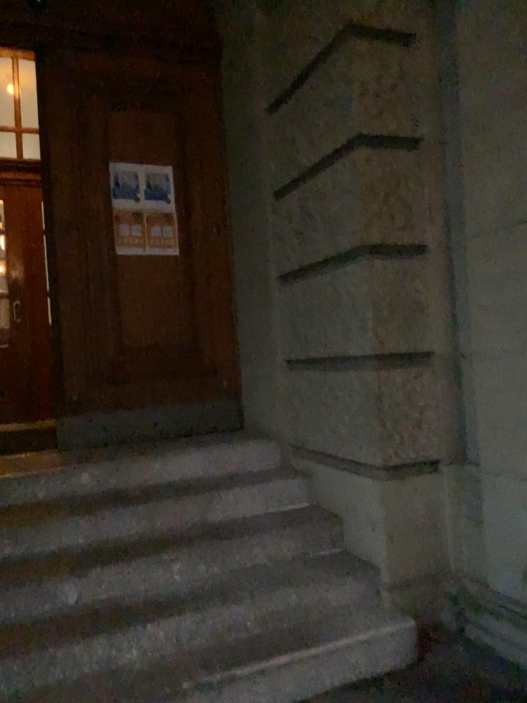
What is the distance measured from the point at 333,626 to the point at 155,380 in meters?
2.04

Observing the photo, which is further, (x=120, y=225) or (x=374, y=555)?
(x=120, y=225)

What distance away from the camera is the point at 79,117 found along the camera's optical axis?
13.0 ft

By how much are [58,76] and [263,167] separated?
4.75 feet

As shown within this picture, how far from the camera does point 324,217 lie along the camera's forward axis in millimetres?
3131

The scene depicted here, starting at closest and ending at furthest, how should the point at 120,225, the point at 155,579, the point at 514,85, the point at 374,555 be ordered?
the point at 514,85 < the point at 155,579 < the point at 374,555 < the point at 120,225

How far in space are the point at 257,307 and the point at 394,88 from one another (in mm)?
1601

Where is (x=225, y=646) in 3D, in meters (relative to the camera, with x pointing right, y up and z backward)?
(-0.15, -1.16, -2.46)

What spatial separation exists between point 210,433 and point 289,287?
48.2 inches

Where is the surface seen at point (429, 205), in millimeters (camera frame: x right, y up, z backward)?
(803, 705, -2967)

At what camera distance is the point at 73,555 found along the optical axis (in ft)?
9.18

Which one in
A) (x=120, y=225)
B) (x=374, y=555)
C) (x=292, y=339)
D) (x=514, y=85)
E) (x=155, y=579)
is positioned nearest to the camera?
(x=514, y=85)

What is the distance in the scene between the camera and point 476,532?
112 inches

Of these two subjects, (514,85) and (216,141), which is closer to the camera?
(514,85)

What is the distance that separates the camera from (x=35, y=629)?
2.40 meters

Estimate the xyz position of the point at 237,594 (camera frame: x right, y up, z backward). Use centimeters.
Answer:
(-11, -104, -269)

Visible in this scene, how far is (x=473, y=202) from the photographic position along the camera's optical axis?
262 cm

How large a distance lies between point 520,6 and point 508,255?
3.19 feet

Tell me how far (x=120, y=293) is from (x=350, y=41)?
2.07 metres

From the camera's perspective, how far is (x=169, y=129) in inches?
166

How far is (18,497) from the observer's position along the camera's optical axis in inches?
122

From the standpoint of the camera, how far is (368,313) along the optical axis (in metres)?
2.84

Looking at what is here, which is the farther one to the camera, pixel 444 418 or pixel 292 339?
pixel 292 339
